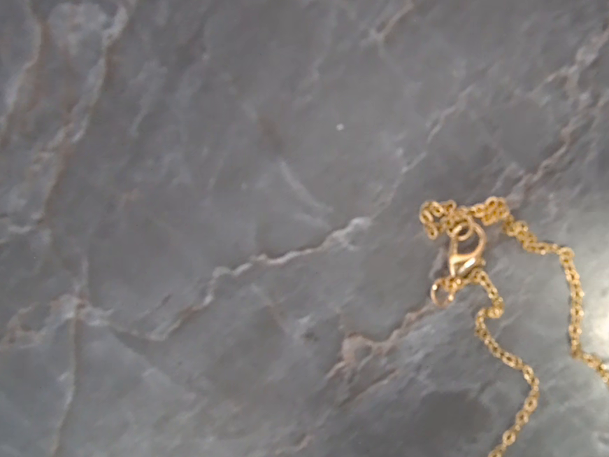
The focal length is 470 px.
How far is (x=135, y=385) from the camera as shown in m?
0.105

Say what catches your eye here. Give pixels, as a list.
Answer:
- thin gold necklace (465, 251)

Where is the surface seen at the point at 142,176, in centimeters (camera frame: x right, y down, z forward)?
(-2.7, -0.8, 9.8)

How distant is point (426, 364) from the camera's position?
0.086m

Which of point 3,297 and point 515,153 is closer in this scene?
point 515,153

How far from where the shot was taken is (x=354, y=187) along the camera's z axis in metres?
0.086

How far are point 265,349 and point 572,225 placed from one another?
0.062 meters

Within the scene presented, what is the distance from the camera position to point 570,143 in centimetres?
7.3

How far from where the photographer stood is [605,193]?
7.2 centimetres

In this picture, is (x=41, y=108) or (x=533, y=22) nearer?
(x=533, y=22)

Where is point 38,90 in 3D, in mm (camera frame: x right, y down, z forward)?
(-44, -22, 102)

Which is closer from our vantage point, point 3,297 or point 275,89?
point 275,89

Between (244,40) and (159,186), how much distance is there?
0.029 m

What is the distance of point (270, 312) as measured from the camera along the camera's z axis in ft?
0.309

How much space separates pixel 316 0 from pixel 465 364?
0.065 m

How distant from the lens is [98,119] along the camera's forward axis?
0.326ft

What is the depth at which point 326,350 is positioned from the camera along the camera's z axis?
0.092 m

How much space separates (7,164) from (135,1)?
0.123ft
